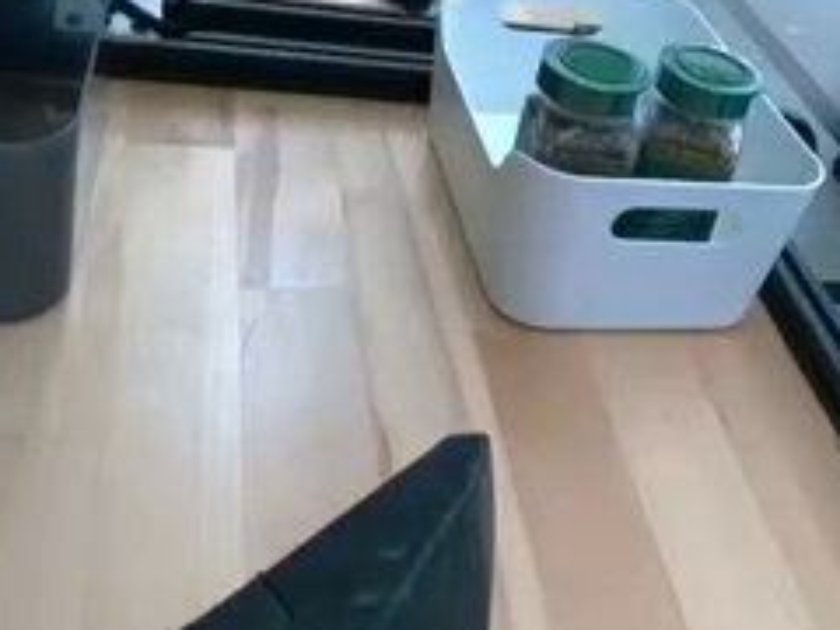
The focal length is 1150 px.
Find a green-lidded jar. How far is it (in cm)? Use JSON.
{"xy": [593, 78], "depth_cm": 43.9}
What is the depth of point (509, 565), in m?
0.384
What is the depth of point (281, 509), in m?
0.380
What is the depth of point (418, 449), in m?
0.415
